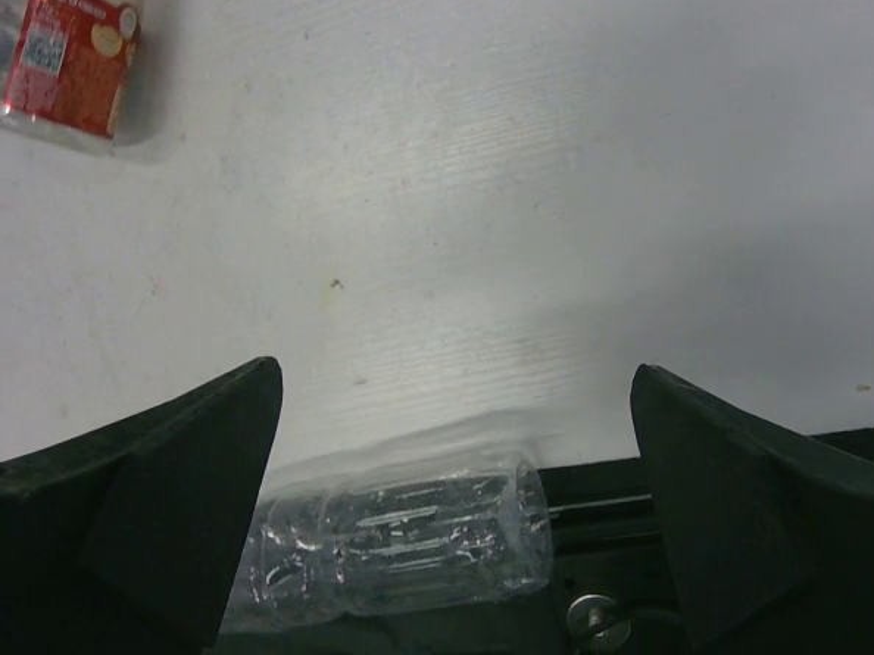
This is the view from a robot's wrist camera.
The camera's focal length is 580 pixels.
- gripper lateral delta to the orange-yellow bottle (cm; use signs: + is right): -15.7
